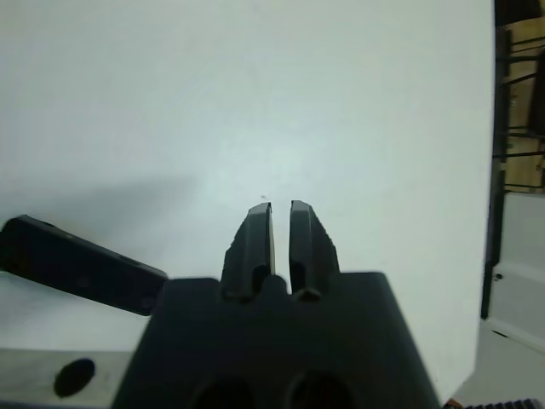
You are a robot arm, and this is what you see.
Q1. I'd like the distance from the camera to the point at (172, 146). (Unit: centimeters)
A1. 16.9 centimeters.

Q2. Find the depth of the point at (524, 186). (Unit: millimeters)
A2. 1980 millimeters.

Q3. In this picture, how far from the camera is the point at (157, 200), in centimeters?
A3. 17.0 centimeters.

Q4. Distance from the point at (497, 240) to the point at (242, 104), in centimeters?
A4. 277.0 centimeters.

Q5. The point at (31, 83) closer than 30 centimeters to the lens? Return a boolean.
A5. True

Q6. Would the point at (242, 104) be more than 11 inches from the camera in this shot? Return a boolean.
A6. False

